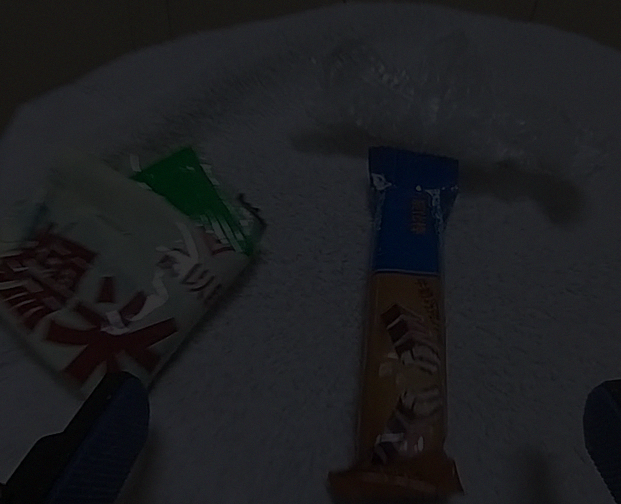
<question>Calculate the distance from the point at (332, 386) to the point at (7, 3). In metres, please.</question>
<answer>0.681 metres</answer>
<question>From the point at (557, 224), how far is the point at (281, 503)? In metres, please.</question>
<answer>0.139 metres</answer>
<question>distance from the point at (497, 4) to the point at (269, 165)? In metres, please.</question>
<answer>0.850 metres</answer>
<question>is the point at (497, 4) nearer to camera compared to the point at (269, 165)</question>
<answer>no</answer>
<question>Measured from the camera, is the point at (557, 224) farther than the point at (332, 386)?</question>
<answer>yes</answer>
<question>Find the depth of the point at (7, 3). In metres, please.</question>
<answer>0.583 metres</answer>
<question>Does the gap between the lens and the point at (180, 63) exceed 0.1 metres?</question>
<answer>yes</answer>
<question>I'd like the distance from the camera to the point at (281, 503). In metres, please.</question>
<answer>0.136 metres</answer>
